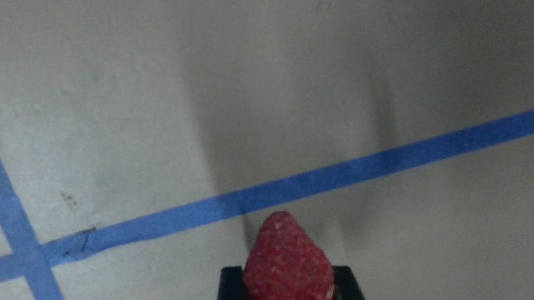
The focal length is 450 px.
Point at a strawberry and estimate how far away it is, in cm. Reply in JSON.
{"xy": [287, 272], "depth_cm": 13.3}
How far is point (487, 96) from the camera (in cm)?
16.8
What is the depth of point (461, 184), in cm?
17.7
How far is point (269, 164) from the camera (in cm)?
16.5
